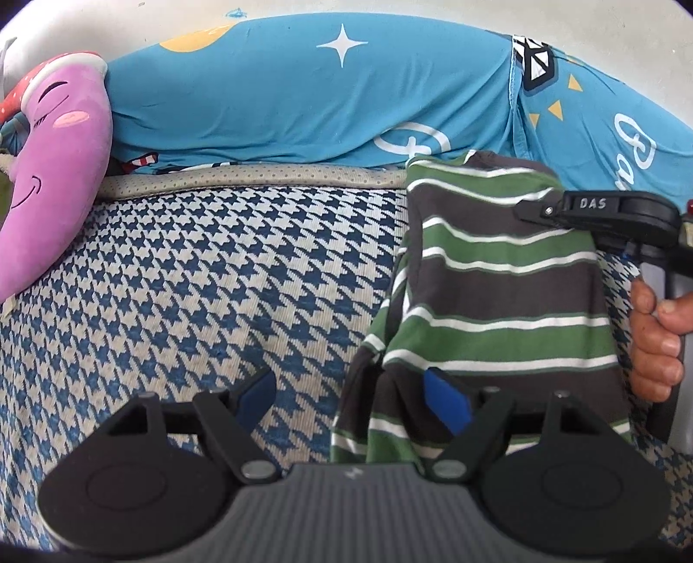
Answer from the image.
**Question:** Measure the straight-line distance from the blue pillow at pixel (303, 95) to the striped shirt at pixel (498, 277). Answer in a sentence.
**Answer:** It's about 25.5 cm.

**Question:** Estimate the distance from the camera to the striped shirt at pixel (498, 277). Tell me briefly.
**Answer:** Approximately 20.5 cm.

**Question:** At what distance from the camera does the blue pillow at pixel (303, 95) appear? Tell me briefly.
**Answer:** Approximately 28.0 cm.

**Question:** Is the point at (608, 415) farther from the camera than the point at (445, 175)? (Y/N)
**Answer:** N

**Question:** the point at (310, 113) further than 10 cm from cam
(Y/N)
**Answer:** Y

